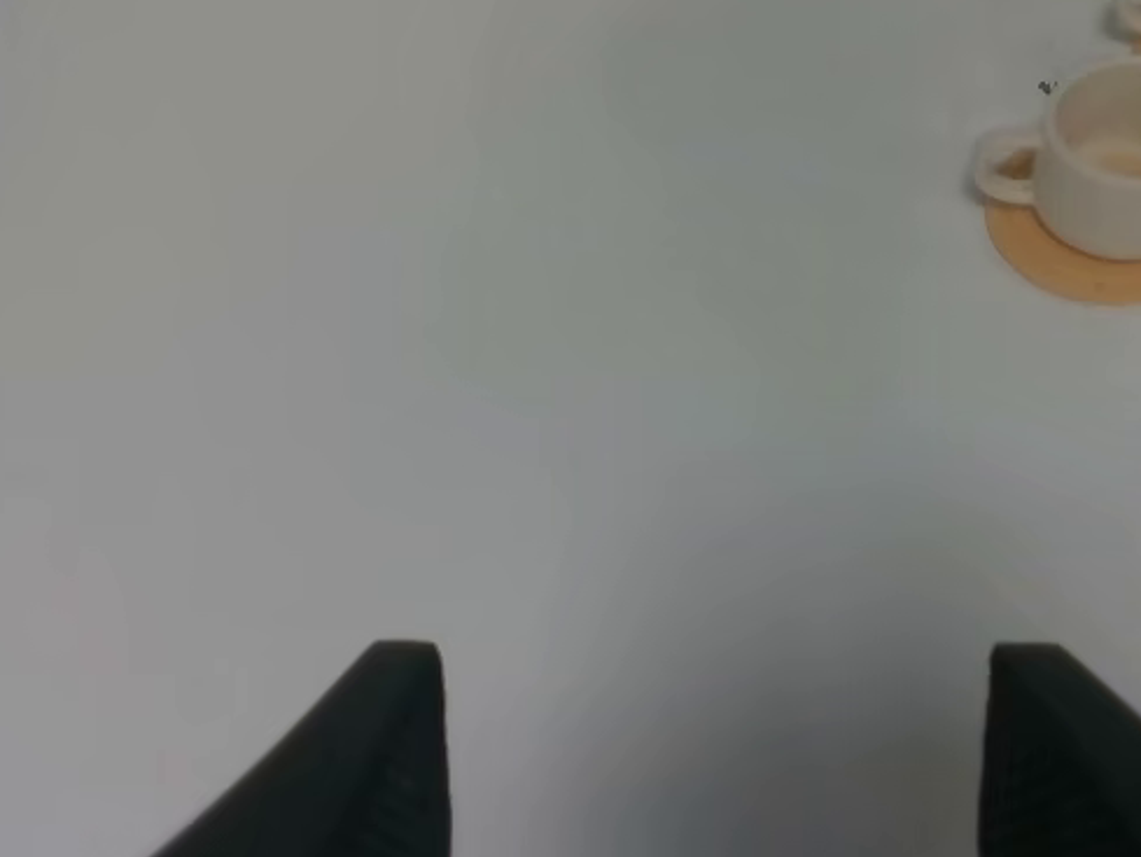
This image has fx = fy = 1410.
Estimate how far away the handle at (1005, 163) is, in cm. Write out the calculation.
True size ≈ 2.1 cm
Edge pixels: (999, 202), (1012, 129)
Size in pixels = √((1012 - 999)² + (202 - 129)²) = 74 px
Distance = focal length · true size / size in pixels = 1410 · 2.1 / 74 = 40.0 cm
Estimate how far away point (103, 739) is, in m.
0.348
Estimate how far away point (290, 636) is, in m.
0.361
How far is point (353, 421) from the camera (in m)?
0.398
